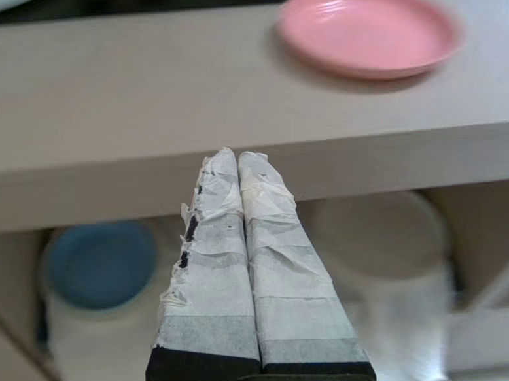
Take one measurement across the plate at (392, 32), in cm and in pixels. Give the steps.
Real size ≈ 19.6 cm
Endpoints: (276, 23), (458, 38)
Size in pixels = √((458 − 276)² + (38 − 23)²) = 183 px
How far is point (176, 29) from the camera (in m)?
0.52
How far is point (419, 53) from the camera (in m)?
0.48
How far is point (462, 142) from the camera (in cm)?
41.6
